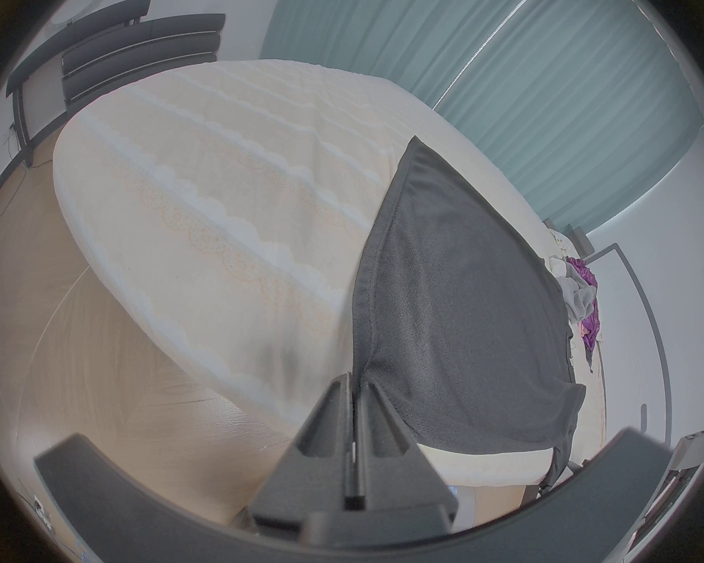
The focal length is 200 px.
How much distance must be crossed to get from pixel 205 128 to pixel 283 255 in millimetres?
166

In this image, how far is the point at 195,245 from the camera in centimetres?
10.1

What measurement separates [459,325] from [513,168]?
1.777 m

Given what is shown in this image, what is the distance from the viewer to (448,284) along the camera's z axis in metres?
0.178

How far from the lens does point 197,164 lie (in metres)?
0.118

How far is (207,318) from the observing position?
0.306ft

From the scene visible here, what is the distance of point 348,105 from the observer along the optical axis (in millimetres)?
296

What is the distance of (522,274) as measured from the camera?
283 mm

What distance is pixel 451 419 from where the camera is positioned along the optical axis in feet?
0.408

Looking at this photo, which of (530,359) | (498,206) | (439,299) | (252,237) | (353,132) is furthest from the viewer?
(498,206)

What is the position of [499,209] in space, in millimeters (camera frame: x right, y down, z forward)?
(384, -187, 424)

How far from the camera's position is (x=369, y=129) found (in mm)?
269

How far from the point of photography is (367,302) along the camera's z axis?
0.432ft

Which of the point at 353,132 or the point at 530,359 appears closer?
the point at 530,359

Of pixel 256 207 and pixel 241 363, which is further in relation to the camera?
pixel 256 207

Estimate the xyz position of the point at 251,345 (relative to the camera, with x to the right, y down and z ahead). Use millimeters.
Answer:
(-54, 34, 98)

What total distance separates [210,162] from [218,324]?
0.129 metres

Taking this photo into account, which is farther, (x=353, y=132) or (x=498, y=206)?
(x=498, y=206)

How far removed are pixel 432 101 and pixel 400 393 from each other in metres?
1.770

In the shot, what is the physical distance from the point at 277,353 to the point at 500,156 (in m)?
1.856

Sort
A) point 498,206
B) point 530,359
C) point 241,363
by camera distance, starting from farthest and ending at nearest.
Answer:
point 498,206 → point 530,359 → point 241,363

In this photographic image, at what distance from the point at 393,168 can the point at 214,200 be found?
0.698ft

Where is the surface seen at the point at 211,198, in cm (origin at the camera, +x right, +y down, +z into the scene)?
(-9.7, -5.7, 11.4)
